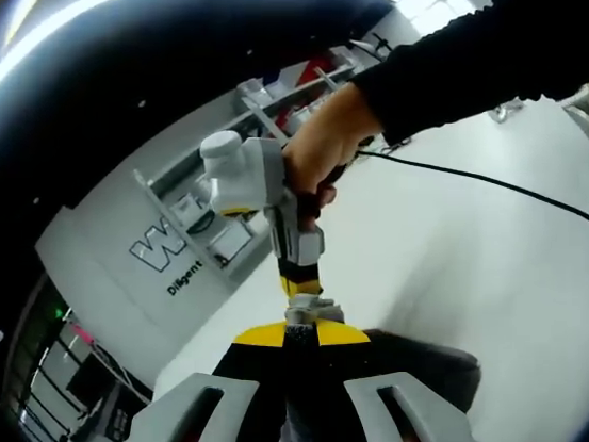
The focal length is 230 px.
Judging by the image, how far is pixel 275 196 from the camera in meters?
0.198

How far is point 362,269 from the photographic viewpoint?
0.425 meters

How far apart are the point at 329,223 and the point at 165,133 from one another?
9.146ft

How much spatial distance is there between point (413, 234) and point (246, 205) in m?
0.328

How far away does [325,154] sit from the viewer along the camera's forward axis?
0.632ft

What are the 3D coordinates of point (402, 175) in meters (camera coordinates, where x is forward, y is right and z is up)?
(0.648, 0.338, 0.145)

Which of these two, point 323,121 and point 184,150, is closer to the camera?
point 323,121

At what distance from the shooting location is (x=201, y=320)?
92.31 inches

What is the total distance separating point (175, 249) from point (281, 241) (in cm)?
259.4

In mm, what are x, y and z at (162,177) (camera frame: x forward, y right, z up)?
(1956, -1315, 434)

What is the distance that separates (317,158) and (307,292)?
5.06 inches

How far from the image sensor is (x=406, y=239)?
39.1 centimetres

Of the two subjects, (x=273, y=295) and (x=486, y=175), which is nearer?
(x=486, y=175)

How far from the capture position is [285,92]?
9.356 feet

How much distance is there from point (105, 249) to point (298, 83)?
4.177m

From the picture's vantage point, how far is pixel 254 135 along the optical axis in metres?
3.084

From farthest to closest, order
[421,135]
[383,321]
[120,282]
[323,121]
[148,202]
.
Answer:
[148,202] → [120,282] → [421,135] → [383,321] → [323,121]

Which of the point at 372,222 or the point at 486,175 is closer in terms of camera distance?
the point at 486,175

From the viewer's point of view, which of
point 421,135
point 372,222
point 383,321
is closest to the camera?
point 383,321

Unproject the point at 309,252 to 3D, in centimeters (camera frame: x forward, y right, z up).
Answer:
(20.6, 1.4, -2.9)

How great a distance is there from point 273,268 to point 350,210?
1.198 feet

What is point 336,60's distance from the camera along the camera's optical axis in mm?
4011

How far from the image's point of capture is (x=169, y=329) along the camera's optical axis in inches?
83.77
